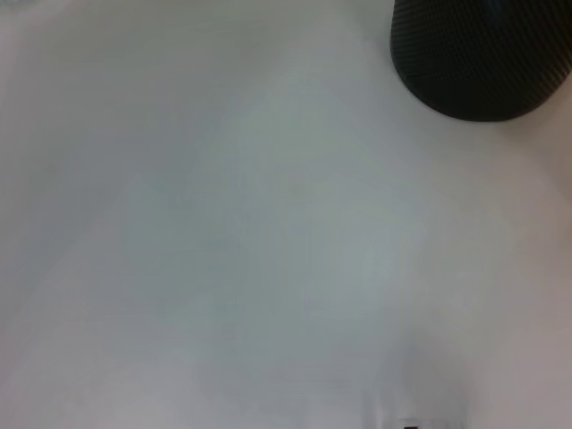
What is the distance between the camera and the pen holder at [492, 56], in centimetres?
Approximately 20.9 centimetres.
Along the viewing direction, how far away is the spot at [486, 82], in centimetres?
Approximately 22.5 centimetres.
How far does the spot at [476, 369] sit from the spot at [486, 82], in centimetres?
Approximately 11.1 centimetres.
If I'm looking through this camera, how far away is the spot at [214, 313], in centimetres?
Approximately 24.5 centimetres.
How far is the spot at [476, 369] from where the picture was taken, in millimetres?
Approximately 228 millimetres.
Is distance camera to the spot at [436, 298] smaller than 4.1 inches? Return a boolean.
False
